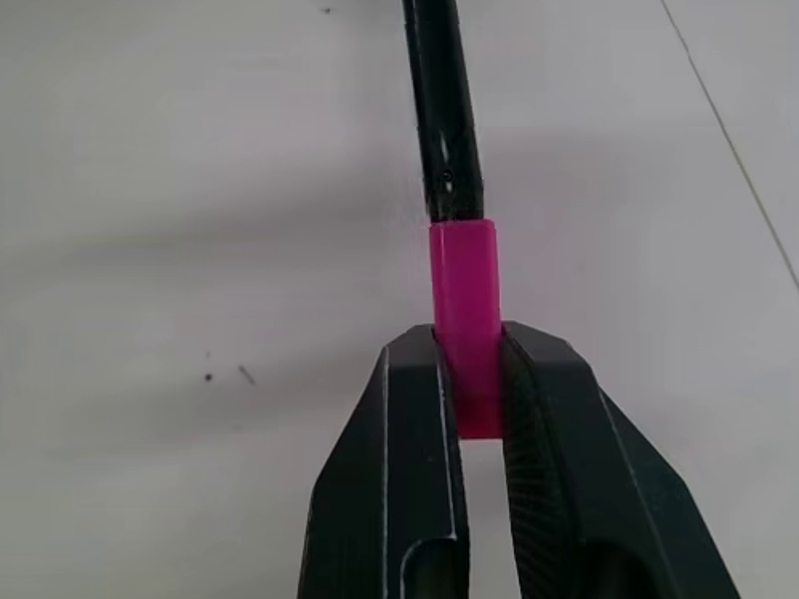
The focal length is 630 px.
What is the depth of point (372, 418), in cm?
7.1
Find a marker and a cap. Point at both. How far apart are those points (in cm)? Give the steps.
Marker: at (437, 80), depth ~ 9.4 cm
Cap: at (468, 297), depth ~ 9.1 cm
Offset in the image plane ~ 3.3 cm
Depth offset = 9.4 - 9.1 = 0.3 cm
Total distance = sqrt(offset in the image plane**2 + depth offset**2) = sqrt(3.3**2 + 0.3**2) = 3.3 cm
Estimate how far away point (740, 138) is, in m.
0.23
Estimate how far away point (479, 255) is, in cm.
9.1
